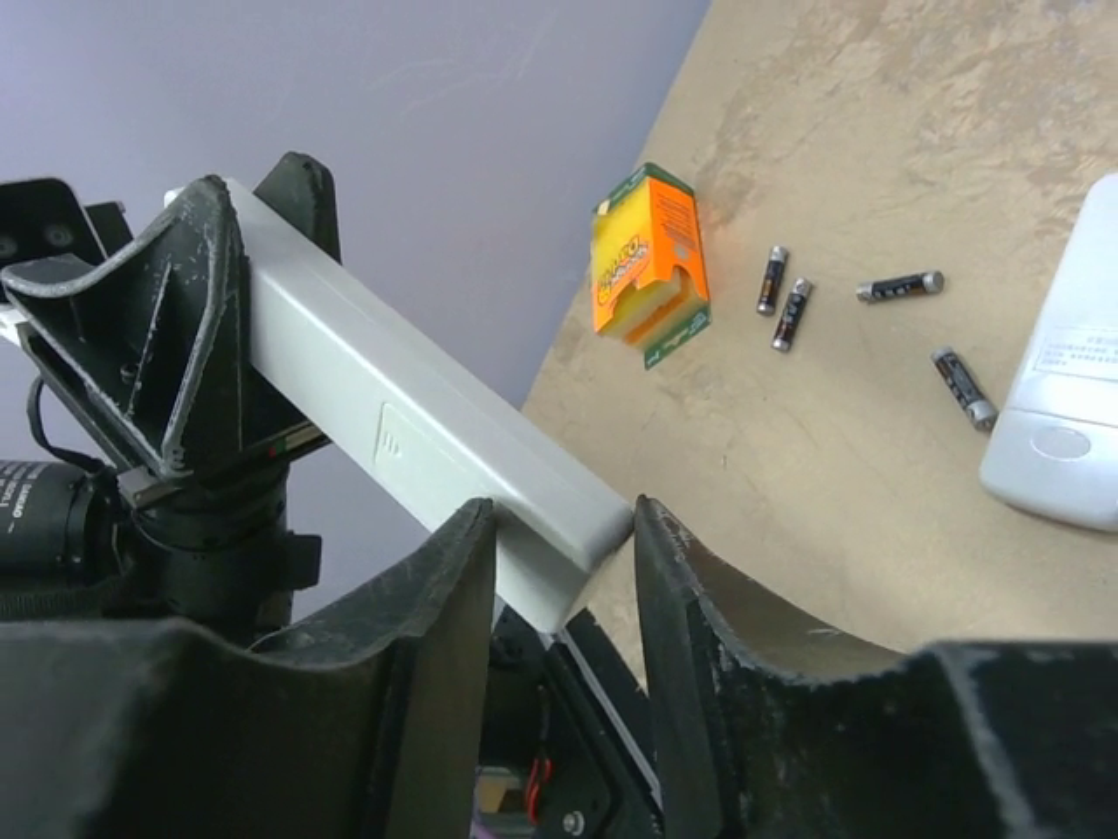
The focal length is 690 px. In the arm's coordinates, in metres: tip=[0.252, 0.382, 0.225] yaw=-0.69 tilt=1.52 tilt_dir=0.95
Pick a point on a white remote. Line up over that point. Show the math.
White remote: at (1050, 464)
Spot straight below the gripper: (566, 512)
Offset right in the picture ≈ 0.036 m
Offset up in the picture ≈ 0.062 m
Picture right, in the arm's axes = (cos(yaw), sin(yaw)) = (cos(-0.69), sin(-0.69)) = (0.771, -0.637)
Picture up, in the arm's axes = (-sin(yaw), cos(yaw)) = (0.637, 0.771)
Move = offset right × picture right + offset up × picture up = 0.036 × (0.771, -0.637) + 0.062 × (0.637, 0.771) = (0.067, 0.025) m
New position = tip + move = (0.252, 0.382) + (0.067, 0.025) = (0.319, 0.407) m
Distance to move = √(0.067² + 0.025²) = 0.072 m
Lined up before moving (within 0.02 m)? 0.072 ≥ 0.02, so no
